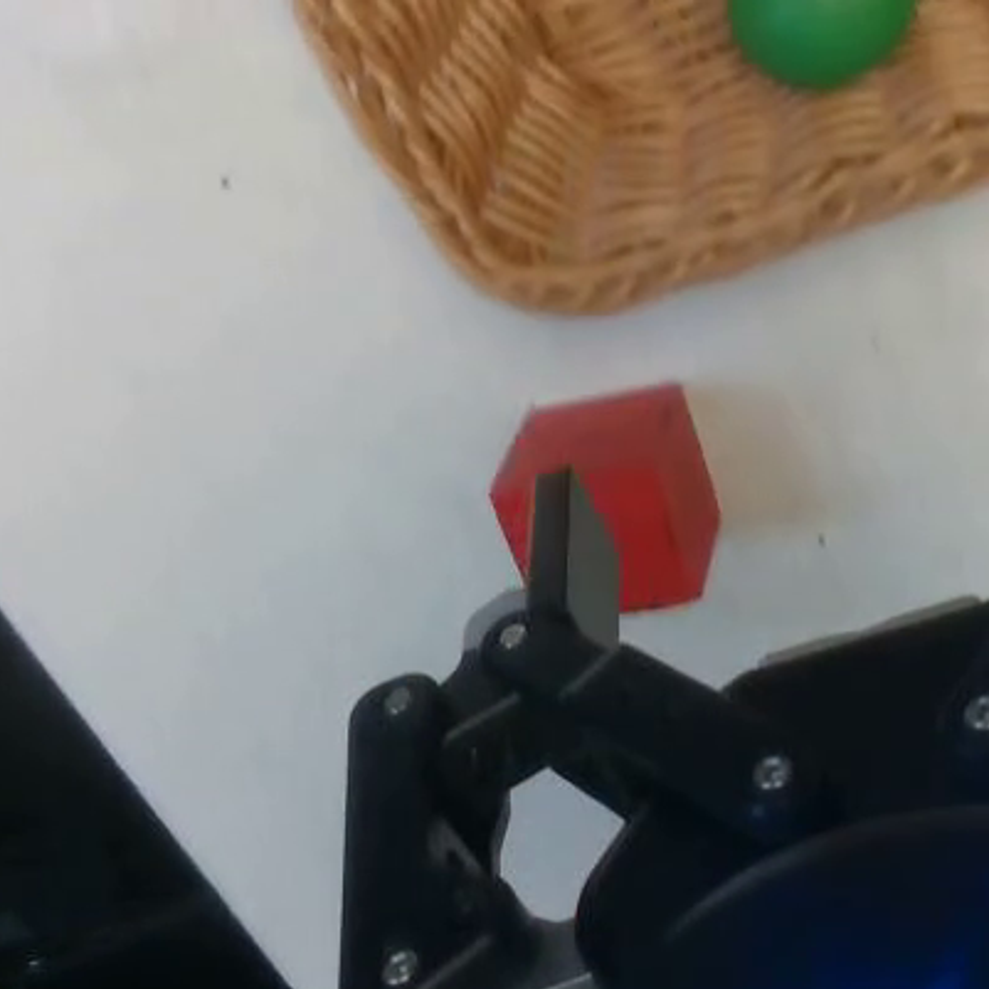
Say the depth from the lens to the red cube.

40.7 centimetres

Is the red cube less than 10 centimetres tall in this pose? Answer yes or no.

yes

